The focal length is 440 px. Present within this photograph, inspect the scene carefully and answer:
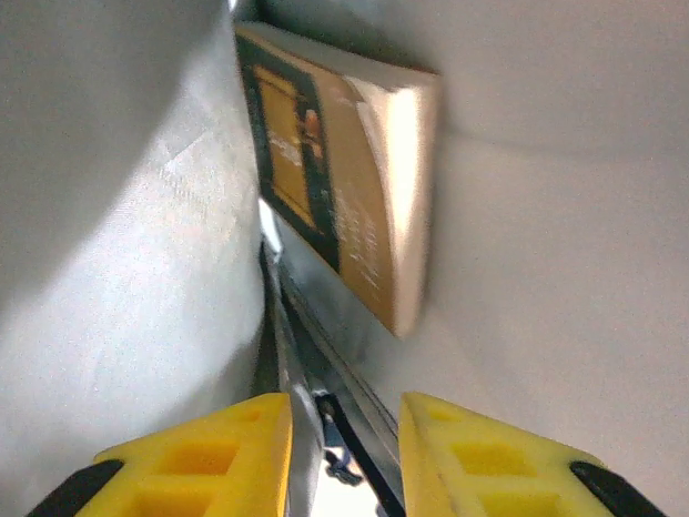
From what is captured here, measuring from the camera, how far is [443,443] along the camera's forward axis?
6.9 centimetres

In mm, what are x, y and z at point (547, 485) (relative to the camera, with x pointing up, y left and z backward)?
(-31, -28, -59)

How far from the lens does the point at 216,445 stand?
71mm

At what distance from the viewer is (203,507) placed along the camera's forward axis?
5.9 centimetres

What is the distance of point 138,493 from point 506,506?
0.050 m

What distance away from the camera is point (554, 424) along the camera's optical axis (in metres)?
0.197

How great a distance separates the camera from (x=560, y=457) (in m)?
0.065

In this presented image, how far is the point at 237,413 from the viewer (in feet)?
0.265

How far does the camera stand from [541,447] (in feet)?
0.223

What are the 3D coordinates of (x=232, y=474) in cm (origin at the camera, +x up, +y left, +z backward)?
(-3.1, 1.6, -6.1)

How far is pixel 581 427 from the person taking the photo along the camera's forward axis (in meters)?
0.184

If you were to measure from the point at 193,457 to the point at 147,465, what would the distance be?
0.034 ft

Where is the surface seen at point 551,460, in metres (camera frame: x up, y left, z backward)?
(-0.030, -0.031, -0.064)

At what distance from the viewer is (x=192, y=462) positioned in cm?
7.2
